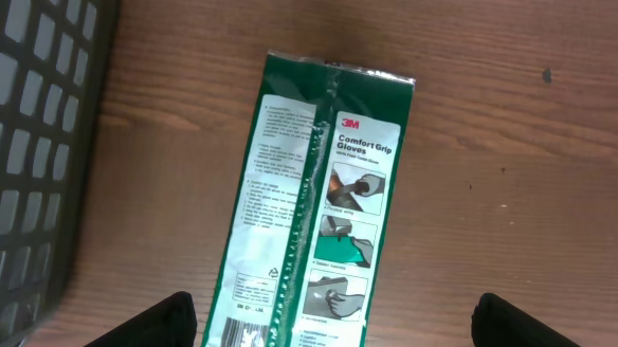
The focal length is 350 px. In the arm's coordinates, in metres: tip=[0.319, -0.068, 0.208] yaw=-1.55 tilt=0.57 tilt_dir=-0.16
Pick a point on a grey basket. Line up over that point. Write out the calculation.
Grey basket: at (50, 33)
Spot straight below the gripper: (302, 252)
Offset right in the picture ≈ -0.165 m
Offset up in the picture ≈ 0.144 m
Picture right, in the arm's axes = (cos(yaw), sin(yaw)) = (cos(-1.55), sin(-1.55)) = (0.021, -1.000)
Picture up, in the arm's axes = (-sin(yaw), cos(yaw)) = (1.000, 0.021)
Move = offset right × picture right + offset up × picture up = -0.165 × (0.021, -1.000) + 0.144 × (1.000, 0.021) = (0.141, 0.168) m
New position = tip + move = (0.319, -0.068) + (0.141, 0.168) = (0.460, 0.100) m
Length of the move = √(0.141² + 0.168²) = 0.219 m
Lined up already (within 0.02 m)? 0.219 ≥ 0.02, so no
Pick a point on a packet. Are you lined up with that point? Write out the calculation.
Packet: at (285, 333)
Spot straight below the gripper: (302, 252)
Offset right in the picture ≈ -0.014 m
Offset up in the picture ≈ -0.071 m
Picture right, in the arm's axes = (cos(yaw), sin(yaw)) = (cos(-1.55), sin(-1.55)) = (0.021, -1.000)
Picture up, in the arm's axes = (-sin(yaw), cos(yaw)) = (1.000, 0.021)
Move = offset right × picture right + offset up × picture up = -0.014 × (0.021, -1.000) + (-0.071) × (1.000, 0.021) = (-0.071, 0.013) m
New position = tip + move = (0.319, -0.068) + (-0.071, 0.013) = (0.248, -0.055) m
Length of the move = √((-0.071)² + 0.013²) = 0.072 m
Lined up (within 0.02 m)? 0.072 ≥ 0.02, so no
